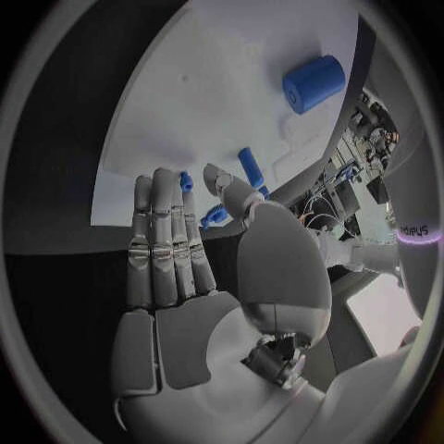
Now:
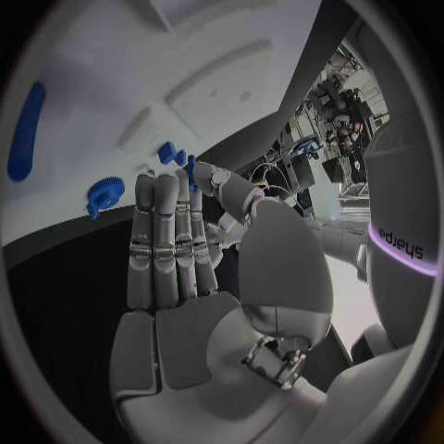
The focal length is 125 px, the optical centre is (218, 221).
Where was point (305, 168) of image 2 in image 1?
[349, 194]
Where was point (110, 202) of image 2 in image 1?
[221, 219]
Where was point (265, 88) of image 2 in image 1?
[315, 149]
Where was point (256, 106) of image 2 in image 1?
[310, 159]
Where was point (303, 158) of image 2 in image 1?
[347, 184]
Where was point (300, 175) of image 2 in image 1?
[345, 201]
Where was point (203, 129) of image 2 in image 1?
[281, 177]
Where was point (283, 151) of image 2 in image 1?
[327, 180]
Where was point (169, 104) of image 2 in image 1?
[273, 166]
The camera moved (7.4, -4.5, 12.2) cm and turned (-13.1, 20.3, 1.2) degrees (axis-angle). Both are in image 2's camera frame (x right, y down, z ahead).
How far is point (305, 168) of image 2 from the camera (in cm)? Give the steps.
Same point in image 1: (349, 194)
Lens distortion: too large to triangulate
Depth by eye ≈ 115.0 cm
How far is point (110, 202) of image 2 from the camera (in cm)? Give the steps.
Same point in image 1: (221, 219)
Lens distortion: too large to triangulate
Depth by eye ≈ 15.2 cm
